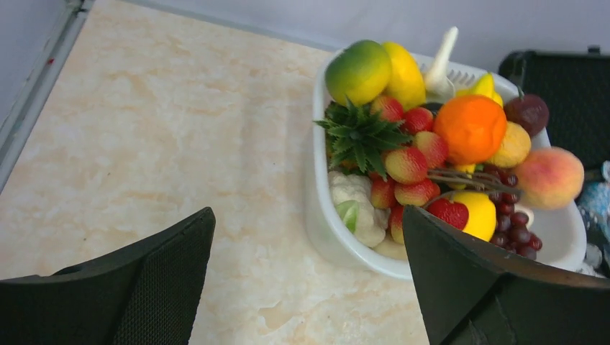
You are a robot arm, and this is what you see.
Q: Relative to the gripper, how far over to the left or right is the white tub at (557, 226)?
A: Right 31.3 centimetres
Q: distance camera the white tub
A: 38.8 centimetres
